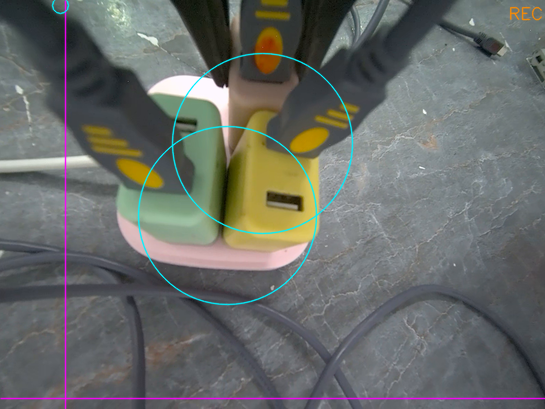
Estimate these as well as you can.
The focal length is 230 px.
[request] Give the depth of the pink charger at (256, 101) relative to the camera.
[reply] About 8 centimeters
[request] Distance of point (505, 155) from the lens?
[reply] About 22 centimeters
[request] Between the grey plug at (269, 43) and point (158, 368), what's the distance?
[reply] About 14 centimeters
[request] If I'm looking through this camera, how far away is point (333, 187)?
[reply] About 17 centimeters
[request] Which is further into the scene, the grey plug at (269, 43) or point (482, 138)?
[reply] Point (482, 138)
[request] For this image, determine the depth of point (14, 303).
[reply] About 11 centimeters
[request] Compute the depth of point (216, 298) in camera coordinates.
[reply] About 13 centimeters
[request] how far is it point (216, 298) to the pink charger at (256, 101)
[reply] About 10 centimeters
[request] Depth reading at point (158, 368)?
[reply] About 11 centimeters
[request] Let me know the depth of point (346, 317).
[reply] About 14 centimeters
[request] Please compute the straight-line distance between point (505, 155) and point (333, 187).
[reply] About 18 centimeters
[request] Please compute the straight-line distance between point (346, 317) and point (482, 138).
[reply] About 20 centimeters
